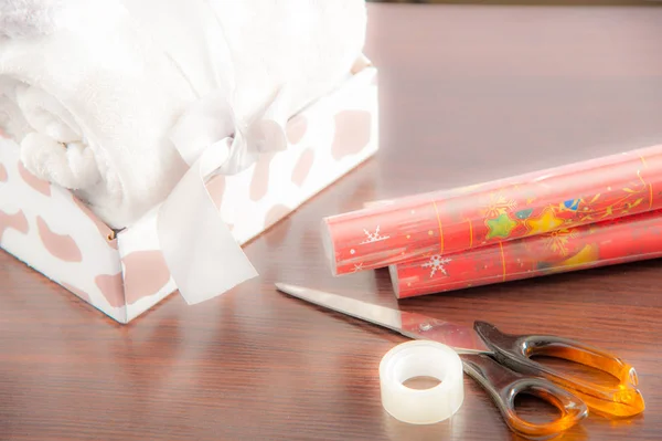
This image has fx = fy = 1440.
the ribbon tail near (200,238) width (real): 40 millimeters
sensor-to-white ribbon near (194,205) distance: 789 millimeters
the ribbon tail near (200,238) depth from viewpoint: 798 millimeters
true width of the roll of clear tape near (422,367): 46 millimeters
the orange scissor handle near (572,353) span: 93 millimeters
